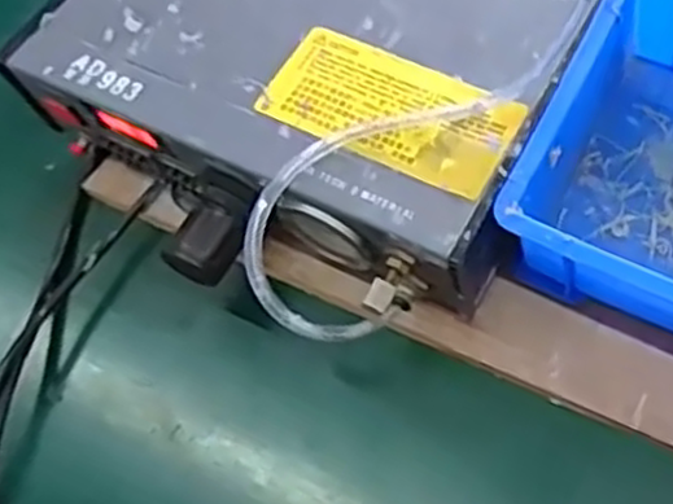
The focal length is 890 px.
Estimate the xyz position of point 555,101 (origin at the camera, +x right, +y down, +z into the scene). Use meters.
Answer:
(0.091, -0.063, 0.357)

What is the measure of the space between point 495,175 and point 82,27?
20.5 cm

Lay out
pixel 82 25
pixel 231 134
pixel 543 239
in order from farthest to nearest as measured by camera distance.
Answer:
pixel 82 25
pixel 231 134
pixel 543 239

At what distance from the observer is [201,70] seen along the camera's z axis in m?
0.406

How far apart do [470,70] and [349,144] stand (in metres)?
0.062

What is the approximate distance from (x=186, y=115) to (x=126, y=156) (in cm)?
6.1

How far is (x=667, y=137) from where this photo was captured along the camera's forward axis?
403 mm

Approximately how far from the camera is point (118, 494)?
41.3 cm

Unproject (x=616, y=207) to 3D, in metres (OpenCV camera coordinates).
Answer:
(0.129, -0.020, 0.395)

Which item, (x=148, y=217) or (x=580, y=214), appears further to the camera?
(x=148, y=217)

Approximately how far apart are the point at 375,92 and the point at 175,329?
144mm

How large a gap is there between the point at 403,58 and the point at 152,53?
0.370 ft

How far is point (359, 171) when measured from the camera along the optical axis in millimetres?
366

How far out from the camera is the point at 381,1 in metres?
0.401

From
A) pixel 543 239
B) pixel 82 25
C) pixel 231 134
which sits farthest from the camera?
pixel 82 25

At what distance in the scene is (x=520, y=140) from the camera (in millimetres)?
356

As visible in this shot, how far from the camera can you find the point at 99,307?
0.460 meters

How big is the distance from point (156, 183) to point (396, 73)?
136 millimetres

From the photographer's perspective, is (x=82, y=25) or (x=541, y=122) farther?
(x=82, y=25)

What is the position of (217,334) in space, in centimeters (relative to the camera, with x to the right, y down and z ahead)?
(-5.2, 3.7, 43.3)

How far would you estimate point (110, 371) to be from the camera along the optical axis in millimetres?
426

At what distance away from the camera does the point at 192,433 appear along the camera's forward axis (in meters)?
0.411
